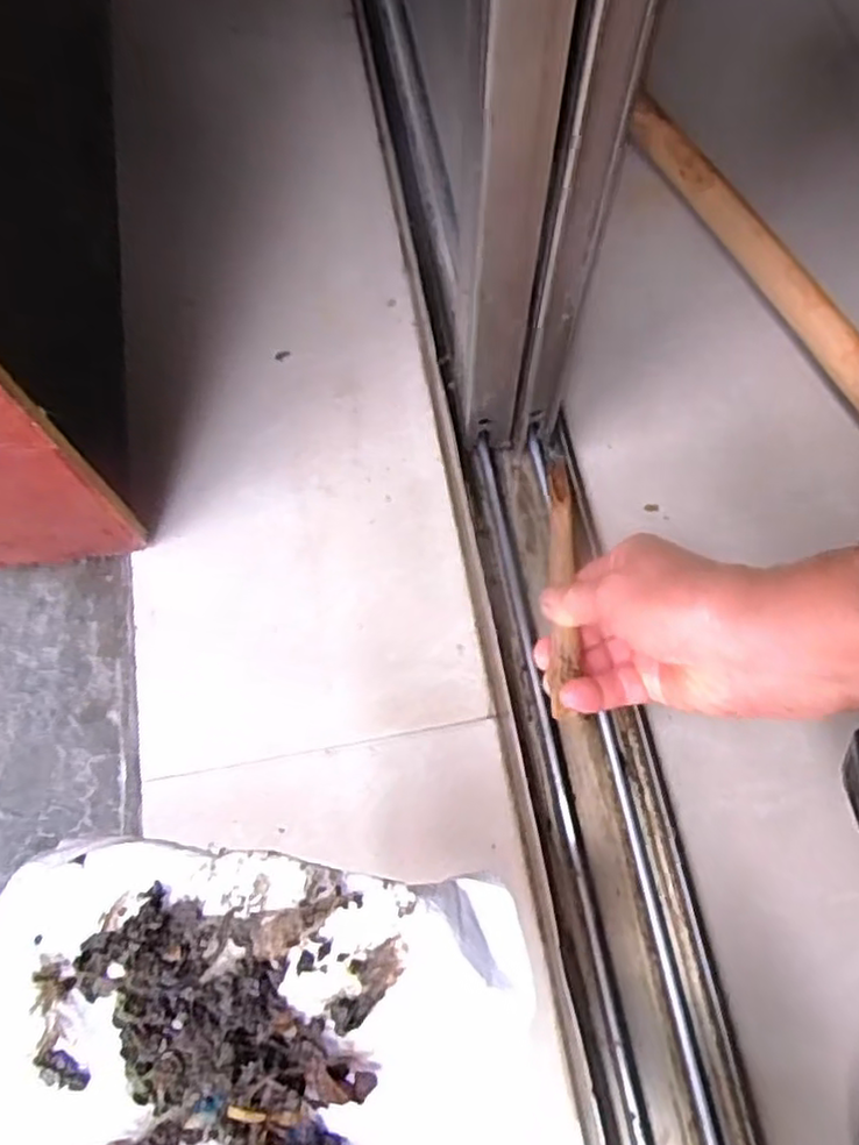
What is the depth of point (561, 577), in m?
0.387
